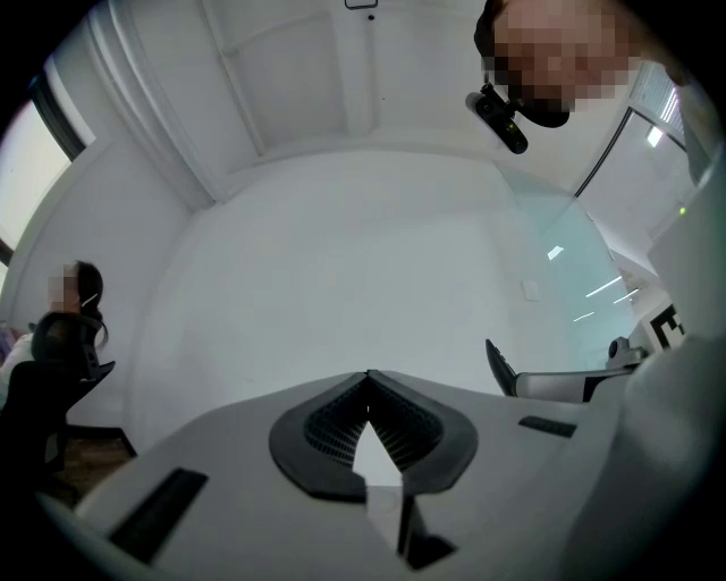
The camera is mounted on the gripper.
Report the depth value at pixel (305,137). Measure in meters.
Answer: approx. 1.621 meters
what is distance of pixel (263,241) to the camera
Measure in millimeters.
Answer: approx. 781 millimeters
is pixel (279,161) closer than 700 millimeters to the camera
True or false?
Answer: false
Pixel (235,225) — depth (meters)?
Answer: approx. 0.874 meters
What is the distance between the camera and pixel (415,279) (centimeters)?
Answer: approx. 62.3 centimeters
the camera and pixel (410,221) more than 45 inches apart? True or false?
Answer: false
